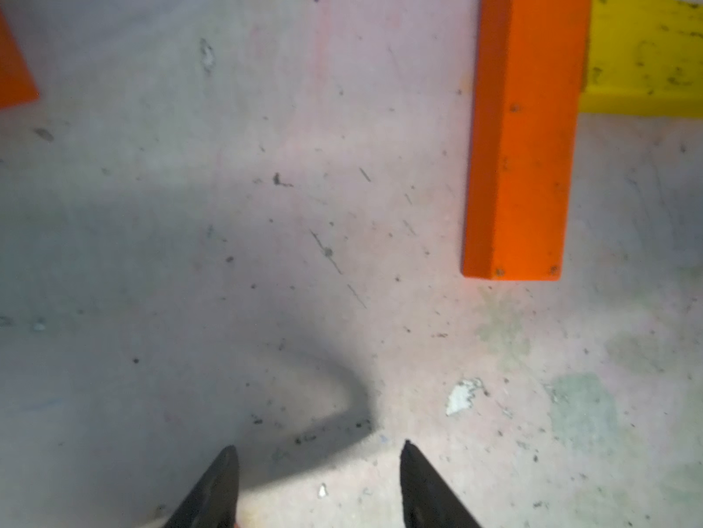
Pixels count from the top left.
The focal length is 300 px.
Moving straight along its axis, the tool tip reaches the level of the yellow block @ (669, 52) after 0.059 m.
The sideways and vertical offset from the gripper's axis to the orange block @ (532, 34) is 0.064 m right and 0.110 m up.
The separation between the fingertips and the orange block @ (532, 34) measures 0.136 m.
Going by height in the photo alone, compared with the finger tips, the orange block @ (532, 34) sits higher.
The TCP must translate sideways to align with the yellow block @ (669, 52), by 0.117 m right.
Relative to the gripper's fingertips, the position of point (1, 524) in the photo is lower.
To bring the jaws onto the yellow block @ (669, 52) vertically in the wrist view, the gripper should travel 0.108 m up.
